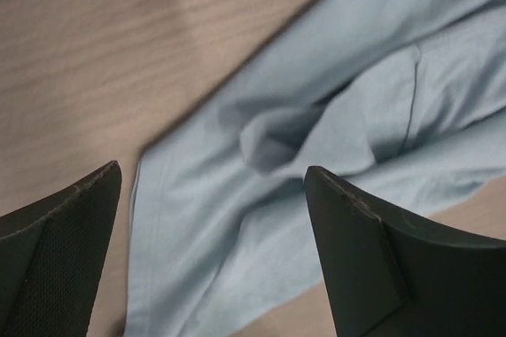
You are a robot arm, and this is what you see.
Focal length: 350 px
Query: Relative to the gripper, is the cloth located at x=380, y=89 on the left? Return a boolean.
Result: false
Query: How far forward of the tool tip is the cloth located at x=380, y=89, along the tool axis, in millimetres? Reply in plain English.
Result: To be level with the cloth located at x=380, y=89, the gripper must still advance 124 millimetres.
